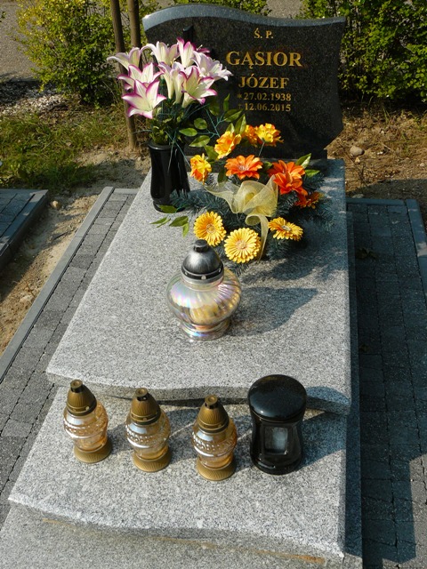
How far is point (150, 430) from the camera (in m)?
1.54
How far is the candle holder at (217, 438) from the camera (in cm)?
157.4
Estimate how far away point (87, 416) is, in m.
1.57
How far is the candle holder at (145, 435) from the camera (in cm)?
160.4
